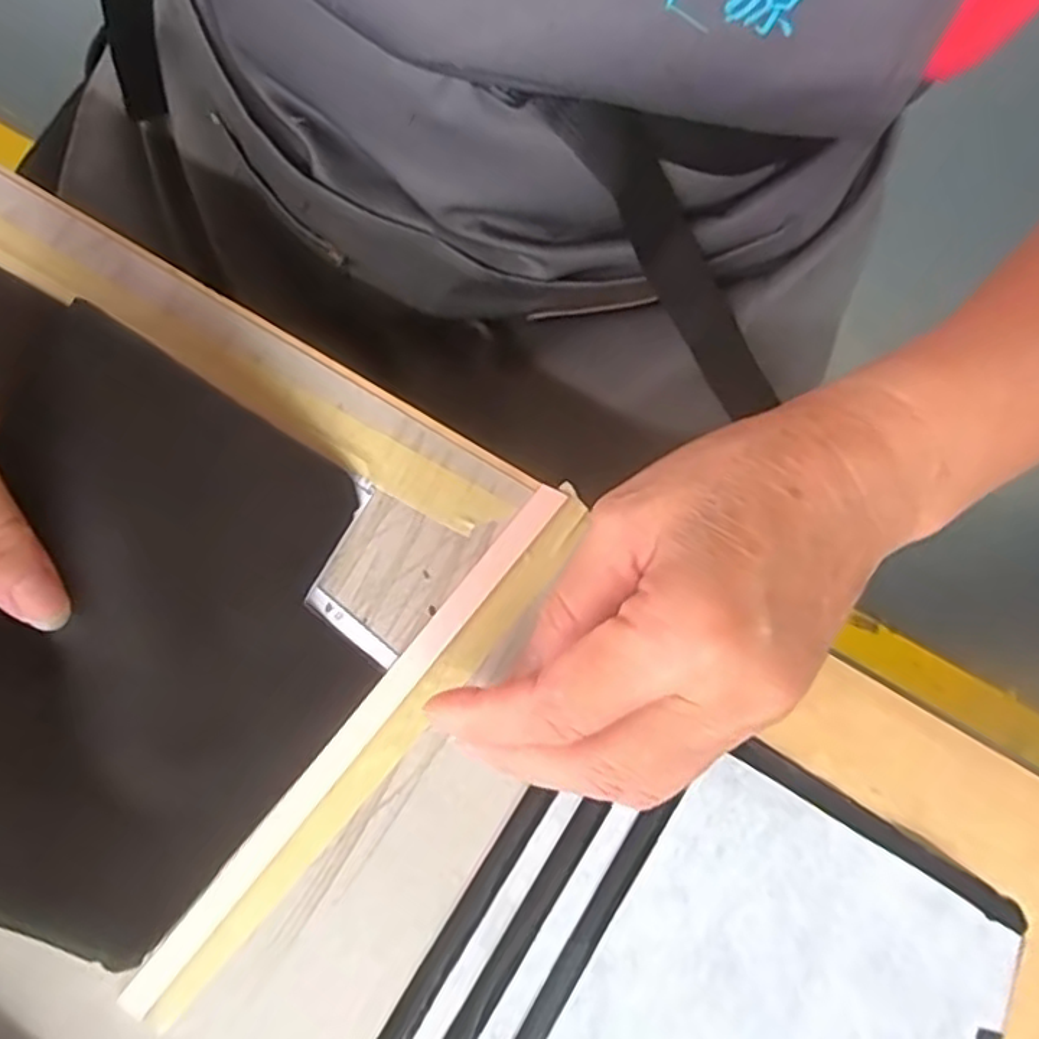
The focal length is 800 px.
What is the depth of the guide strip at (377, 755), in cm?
26.9
